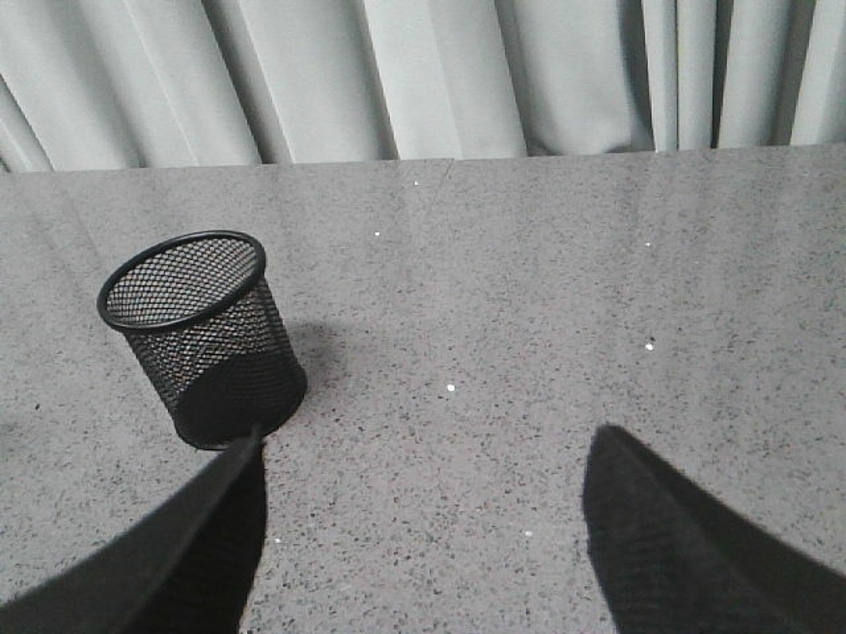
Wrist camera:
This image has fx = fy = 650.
**Question:** Along the gripper's pointing direction, would the bucket @ (205, 337) lie beyond a 40 centimetres advance? Reply YES or NO.
**Answer:** NO

**Question:** Am I to the right of the bucket @ (205, 337), meaning I should slide left? Reply YES or NO.
**Answer:** YES

